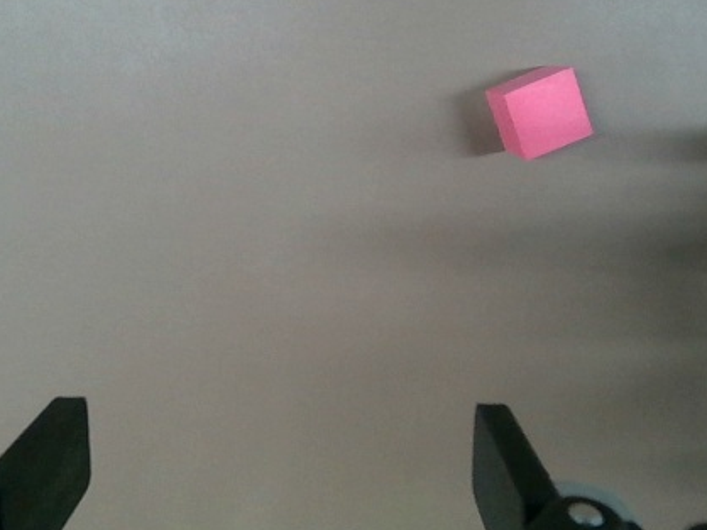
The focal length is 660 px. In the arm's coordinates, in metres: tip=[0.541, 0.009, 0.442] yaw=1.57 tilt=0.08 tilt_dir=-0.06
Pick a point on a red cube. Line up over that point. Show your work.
Red cube: at (540, 110)
Spot straight below the gripper: (314, 180)
Offset right in the image ≈ 0.188 m
Offset up in the image ≈ 0.062 m
Image right, in the arm's axes = (cos(yaw), sin(yaw)) = (cos(1.57), sin(1.57)) = (0.001, 1.000)
Image up, in the arm's axes = (-sin(yaw), cos(yaw)) = (-1.000, 0.001)
Move = offset right · image right + offset up · image up = 0.188 · (0.001, 1.000) + 0.062 · (-1.000, 0.001) = (-0.062, 0.188) m
Goal = tip + move = (0.541, 0.009) + (-0.062, 0.188) = (0.479, 0.197) m
Length of the move = √((-0.062)² + 0.188²) = 0.198 m
Already lined up (within 0.02 m)? 0.198 ≥ 0.02, so no
